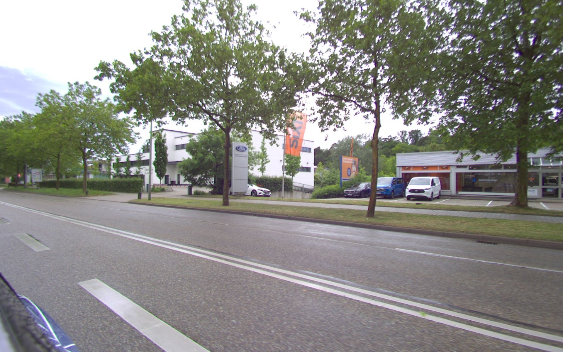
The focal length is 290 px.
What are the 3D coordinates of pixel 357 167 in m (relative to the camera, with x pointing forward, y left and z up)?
(32.28, -8.80, 0.83)

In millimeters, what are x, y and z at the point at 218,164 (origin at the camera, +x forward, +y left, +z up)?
(27639, 5539, 1008)

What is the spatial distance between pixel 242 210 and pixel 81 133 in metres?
27.0

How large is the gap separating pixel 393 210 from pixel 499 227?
18.4ft

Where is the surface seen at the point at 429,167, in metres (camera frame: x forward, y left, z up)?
(29.20, -15.18, 0.75)

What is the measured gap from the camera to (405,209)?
598 inches

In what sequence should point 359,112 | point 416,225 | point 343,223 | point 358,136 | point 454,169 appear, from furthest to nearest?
point 358,136 → point 454,169 → point 359,112 → point 343,223 → point 416,225

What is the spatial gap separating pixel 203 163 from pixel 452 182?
87.2ft

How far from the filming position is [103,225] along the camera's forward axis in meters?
9.62

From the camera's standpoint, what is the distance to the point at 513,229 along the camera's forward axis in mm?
9090

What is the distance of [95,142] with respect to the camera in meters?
38.0

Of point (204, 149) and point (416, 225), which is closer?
point (416, 225)

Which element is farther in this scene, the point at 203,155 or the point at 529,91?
the point at 203,155

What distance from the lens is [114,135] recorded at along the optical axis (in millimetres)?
33854

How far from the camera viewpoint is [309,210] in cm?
1483

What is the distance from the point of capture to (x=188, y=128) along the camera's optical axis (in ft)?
66.0

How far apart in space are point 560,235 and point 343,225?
6.14m

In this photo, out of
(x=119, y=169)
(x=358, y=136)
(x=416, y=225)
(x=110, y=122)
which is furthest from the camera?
(x=358, y=136)

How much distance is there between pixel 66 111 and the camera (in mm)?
30816

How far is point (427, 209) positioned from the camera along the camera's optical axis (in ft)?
48.6

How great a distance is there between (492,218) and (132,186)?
35.1 m

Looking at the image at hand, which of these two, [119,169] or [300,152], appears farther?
[119,169]

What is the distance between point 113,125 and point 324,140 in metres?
26.9
